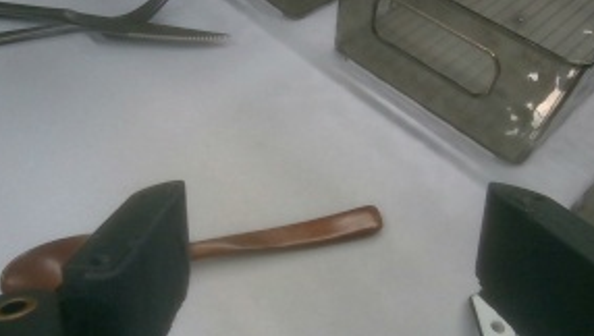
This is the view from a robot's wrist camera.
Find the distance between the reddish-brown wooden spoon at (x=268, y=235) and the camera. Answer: 22.9 centimetres
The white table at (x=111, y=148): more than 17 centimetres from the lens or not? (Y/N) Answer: Y
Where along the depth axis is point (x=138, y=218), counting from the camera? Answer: 7.9 centimetres
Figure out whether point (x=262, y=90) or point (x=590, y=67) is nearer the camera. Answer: Point (x=590, y=67)
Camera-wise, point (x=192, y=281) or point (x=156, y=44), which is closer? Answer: Point (x=192, y=281)
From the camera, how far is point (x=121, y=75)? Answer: 31.0 centimetres
